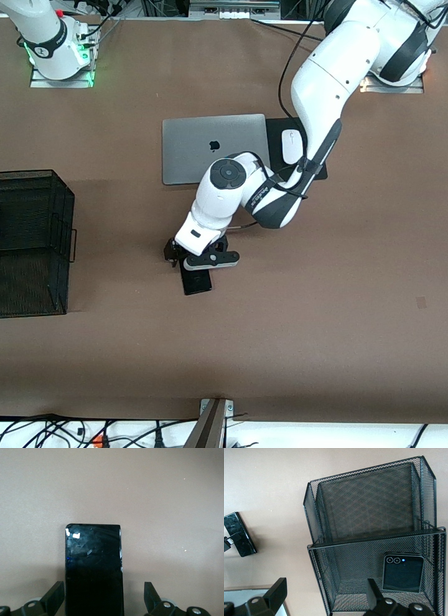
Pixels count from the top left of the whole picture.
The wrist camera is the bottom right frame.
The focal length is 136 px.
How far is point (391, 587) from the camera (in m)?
0.277
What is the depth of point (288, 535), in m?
0.451
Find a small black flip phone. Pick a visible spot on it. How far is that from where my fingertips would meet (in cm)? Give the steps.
Where the fingertips would meet: at (327, 582), depth ≈ 16.4 cm
Small black flip phone: at (403, 572), depth ≈ 26.3 cm
Ahead = object depth − fingertip depth = 26.3 − 16.4 = 9.9 cm
Right of the fingertips ≈ 14.0 cm
Down from the fingertips ≈ 1.9 cm
Straight-line distance = √(ahead² + right² + down²) = √(9.9² + 14.0² + 1.9²) = 17.3 cm
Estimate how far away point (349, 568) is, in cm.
43.9
